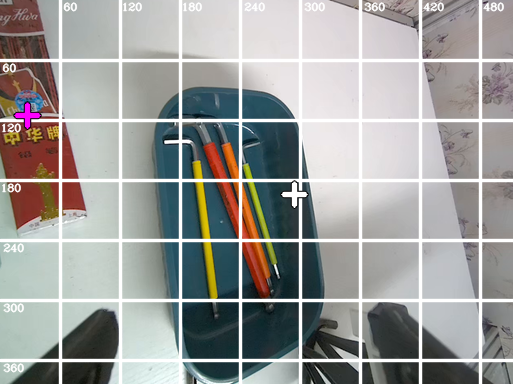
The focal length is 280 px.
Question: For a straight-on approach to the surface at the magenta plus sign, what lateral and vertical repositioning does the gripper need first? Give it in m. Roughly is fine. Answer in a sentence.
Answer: In the plane normal to the approach direction, the tool must move to align with the surface at the magenta plus sign by 0.18 meters left and 0.02 meters up.

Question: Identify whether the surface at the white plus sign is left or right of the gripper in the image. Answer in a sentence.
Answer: For alignment with the surface at the white plus sign, the direction of travel is right.

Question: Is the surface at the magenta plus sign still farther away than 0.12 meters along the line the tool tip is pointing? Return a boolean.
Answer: True

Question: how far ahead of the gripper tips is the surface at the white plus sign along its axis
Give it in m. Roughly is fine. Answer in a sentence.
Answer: Along where the gripper points, the separation between its tips and the surface at the white plus sign is 0.22 meters.

